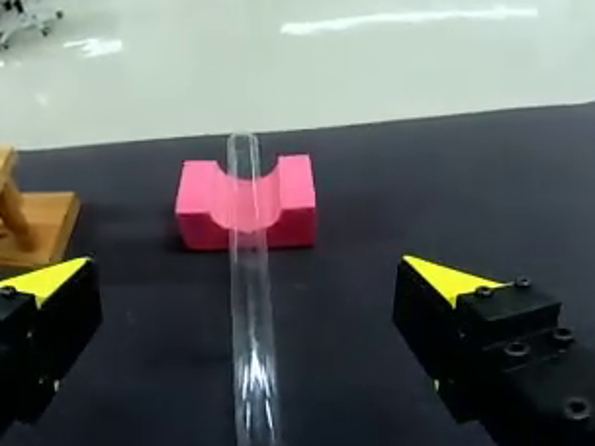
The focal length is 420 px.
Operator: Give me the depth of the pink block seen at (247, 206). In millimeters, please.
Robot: ~242 millimeters
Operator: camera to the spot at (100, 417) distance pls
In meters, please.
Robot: ~0.181 meters
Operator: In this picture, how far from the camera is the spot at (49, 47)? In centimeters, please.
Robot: ~222.0 centimeters
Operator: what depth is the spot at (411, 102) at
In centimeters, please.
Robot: ~172.7 centimeters
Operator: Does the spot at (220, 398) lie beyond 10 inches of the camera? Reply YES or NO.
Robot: NO
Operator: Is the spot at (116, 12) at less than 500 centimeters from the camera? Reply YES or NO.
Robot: YES
